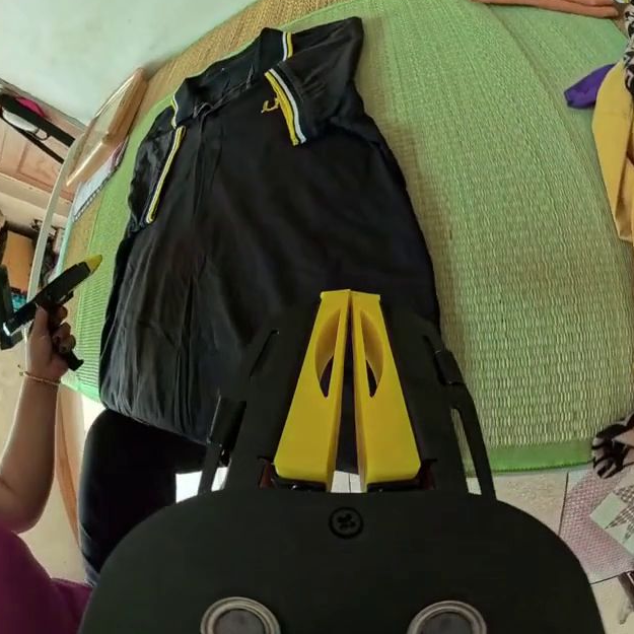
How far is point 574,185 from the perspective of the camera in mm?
162

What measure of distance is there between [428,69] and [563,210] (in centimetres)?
22.9

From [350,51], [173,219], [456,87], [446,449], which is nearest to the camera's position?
[446,449]

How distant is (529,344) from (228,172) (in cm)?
39.6

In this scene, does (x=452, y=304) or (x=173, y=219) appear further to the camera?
(x=173, y=219)

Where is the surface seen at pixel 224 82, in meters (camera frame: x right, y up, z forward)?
(-0.187, 0.436, 0.411)

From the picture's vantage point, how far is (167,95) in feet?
1.771

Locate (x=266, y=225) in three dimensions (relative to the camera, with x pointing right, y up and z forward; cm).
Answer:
(-5.7, 10.0, 30.2)

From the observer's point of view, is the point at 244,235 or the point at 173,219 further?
the point at 173,219

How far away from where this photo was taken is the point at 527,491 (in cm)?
52.0

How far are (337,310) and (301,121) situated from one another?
0.990 ft

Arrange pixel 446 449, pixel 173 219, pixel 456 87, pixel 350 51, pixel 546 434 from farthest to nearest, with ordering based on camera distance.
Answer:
pixel 173 219, pixel 350 51, pixel 456 87, pixel 546 434, pixel 446 449

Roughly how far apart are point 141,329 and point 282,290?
0.273m

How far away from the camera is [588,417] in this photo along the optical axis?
14.0 centimetres

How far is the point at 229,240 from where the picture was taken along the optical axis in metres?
0.326

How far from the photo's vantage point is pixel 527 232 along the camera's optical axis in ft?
0.601

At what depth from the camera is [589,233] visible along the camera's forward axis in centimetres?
15.5

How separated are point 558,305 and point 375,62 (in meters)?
0.360

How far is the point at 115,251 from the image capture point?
51.2 cm

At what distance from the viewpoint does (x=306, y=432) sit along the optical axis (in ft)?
0.224

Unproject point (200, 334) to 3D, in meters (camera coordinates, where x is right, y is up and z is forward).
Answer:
(-0.142, -0.021, 0.330)

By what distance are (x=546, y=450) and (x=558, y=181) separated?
22.4 centimetres

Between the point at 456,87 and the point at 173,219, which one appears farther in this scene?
the point at 173,219
